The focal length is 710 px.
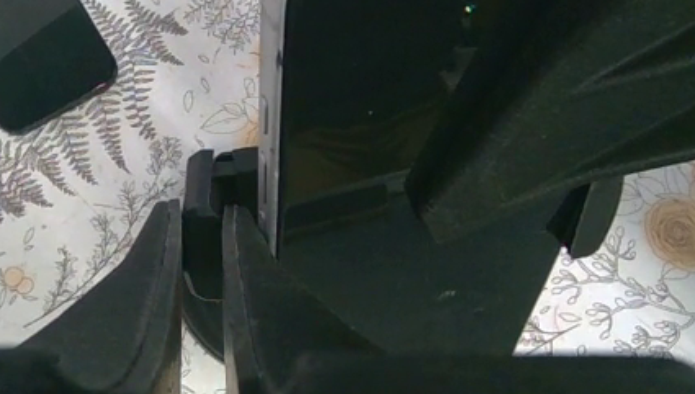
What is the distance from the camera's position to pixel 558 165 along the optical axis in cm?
13.4

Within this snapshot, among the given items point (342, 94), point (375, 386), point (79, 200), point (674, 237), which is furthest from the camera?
point (674, 237)

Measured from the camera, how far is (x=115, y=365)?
0.068 m

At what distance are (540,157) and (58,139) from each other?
29.0cm

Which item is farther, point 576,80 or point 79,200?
point 79,200

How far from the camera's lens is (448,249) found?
0.154 m

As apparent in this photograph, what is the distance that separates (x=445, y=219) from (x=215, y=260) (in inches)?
1.75

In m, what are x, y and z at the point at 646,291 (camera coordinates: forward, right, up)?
(0.410, 0.154, -0.048)

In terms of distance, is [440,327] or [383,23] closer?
[383,23]

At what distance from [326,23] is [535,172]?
0.178 ft

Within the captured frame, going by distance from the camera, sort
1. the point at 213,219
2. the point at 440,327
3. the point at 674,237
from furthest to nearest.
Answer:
the point at 674,237 > the point at 440,327 > the point at 213,219

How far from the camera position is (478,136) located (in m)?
0.122

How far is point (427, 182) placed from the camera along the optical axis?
0.130 m

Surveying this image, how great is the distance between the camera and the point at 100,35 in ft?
1.187

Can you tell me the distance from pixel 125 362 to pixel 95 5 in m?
0.345

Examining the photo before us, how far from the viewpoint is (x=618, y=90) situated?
4.85 inches

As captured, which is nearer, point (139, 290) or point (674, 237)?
point (139, 290)

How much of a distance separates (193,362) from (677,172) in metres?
0.287

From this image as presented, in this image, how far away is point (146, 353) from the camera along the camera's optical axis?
0.244 ft

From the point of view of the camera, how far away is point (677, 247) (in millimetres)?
420

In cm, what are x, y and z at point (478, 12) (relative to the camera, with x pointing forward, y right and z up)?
(10.8, 1.9, 2.8)

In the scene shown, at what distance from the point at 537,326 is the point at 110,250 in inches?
8.80

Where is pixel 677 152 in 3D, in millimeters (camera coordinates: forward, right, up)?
(134, 56, 8)
